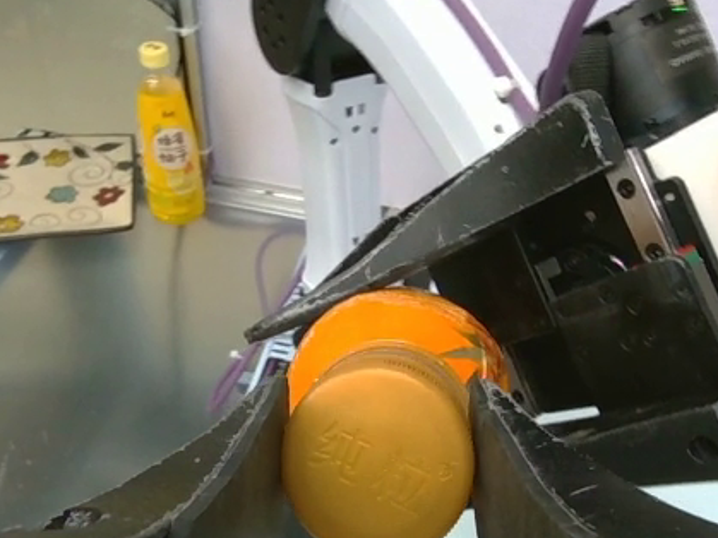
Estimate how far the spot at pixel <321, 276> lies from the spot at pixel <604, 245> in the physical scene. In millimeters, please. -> 394 mm
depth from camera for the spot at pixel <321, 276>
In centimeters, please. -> 57.5 cm
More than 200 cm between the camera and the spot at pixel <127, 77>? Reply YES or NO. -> NO
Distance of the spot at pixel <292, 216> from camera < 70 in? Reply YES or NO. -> YES
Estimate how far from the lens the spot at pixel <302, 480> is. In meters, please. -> 0.132 m
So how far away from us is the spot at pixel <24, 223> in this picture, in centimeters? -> 82.4 cm
